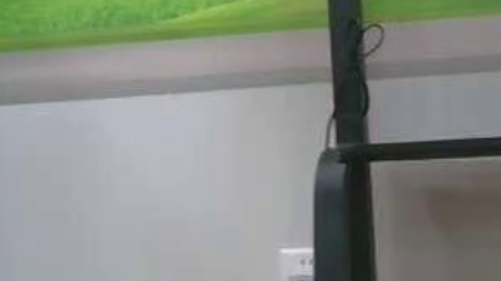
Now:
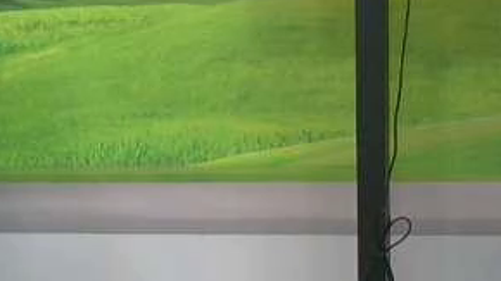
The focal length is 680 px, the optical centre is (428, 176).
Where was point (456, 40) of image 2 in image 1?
out of view
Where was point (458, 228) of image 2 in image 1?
[437, 68]
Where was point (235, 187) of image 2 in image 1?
[207, 41]
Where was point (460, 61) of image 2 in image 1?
out of view
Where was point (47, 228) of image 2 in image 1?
[16, 99]
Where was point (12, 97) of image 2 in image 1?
out of view
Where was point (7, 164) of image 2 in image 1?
out of view
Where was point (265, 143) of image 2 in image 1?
out of view
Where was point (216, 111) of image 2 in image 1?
out of view
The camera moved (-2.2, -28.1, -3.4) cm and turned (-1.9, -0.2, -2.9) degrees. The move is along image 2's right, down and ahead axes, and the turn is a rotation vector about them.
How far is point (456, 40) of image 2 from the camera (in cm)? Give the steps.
Match in image 1: out of view, so can't triangulate
Depth by eye ≈ 104.4 cm
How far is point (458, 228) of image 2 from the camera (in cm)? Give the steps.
Match in image 1: (437, 68)
Lens distortion: small
With the camera's turn undone = (437, 68) rotated by (1.9, 0.2, 2.9) degrees = (445, 45)
Disparity in y = 45 - 228 = -183 px
Pixels from centre = 45 - 176 = -131 px
Depth = (focal length × move down - pixels from centre × move ahead) / disparity = (680 × (-28.1) - (-131) × (-3.4)) / (-183) = (-19108 - 445.4) / (-183) = -19553.4 / (-183) = 106.8 cm
